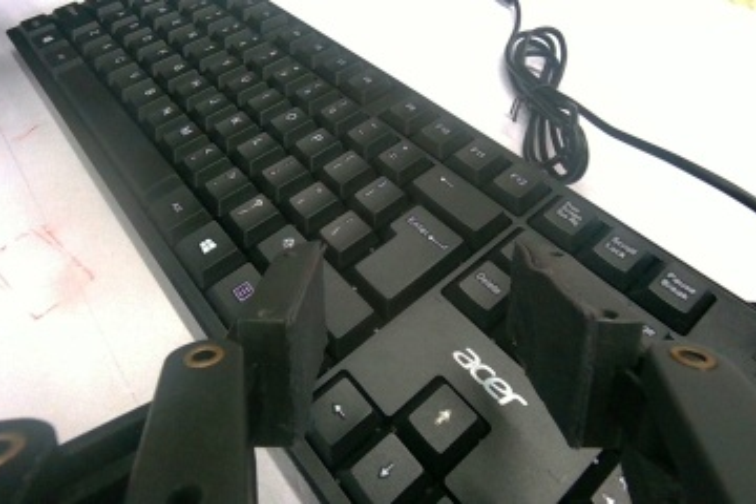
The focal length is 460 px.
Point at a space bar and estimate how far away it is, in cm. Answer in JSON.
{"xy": [141, 164], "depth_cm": 18.1}
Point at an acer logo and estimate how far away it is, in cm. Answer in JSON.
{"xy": [500, 391], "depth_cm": 12.3}
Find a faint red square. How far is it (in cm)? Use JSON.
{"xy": [38, 274], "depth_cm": 17.2}
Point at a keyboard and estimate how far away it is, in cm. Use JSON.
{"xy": [261, 145], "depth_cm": 18.0}
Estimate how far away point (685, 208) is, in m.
0.183
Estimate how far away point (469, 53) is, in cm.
25.8
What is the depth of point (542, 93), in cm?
21.0
